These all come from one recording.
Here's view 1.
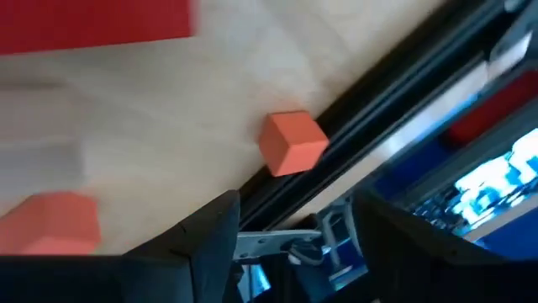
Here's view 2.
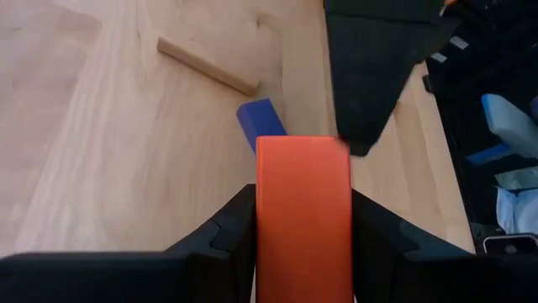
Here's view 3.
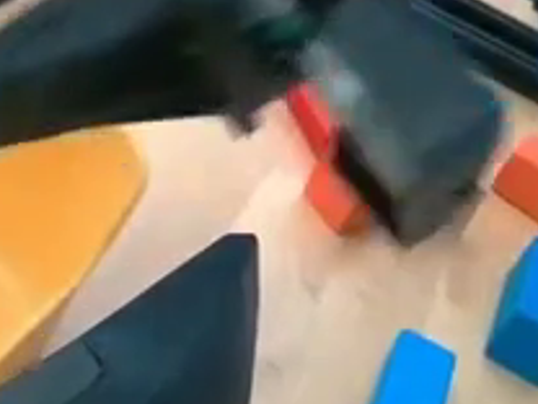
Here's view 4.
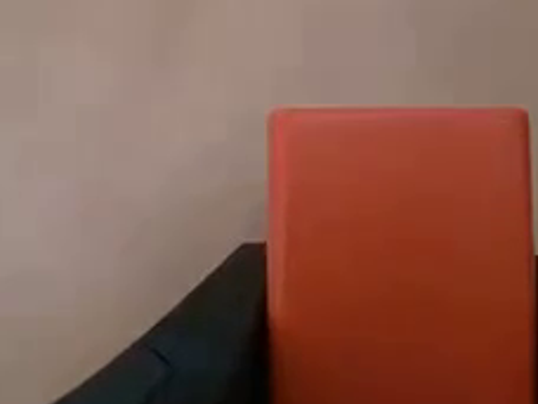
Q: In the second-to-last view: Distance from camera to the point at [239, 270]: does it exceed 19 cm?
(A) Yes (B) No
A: (B) No
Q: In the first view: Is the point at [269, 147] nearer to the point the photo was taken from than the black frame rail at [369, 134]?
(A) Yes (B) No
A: (A) Yes
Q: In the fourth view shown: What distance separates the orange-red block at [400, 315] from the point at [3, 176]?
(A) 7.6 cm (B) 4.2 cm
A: (A) 7.6 cm
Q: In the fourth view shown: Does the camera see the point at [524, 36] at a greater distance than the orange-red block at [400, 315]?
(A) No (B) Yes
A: (B) Yes
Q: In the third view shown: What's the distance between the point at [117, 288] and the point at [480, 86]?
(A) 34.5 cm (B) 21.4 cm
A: (B) 21.4 cm
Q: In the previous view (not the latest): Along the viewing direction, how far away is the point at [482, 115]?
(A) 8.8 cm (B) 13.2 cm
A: (B) 13.2 cm
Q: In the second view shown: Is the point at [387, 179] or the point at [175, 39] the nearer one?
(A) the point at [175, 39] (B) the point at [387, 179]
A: (A) the point at [175, 39]
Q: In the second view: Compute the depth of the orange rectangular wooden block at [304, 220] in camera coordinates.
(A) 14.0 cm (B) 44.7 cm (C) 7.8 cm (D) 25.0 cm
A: (C) 7.8 cm
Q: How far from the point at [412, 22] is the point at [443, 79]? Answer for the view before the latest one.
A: 1.2 cm
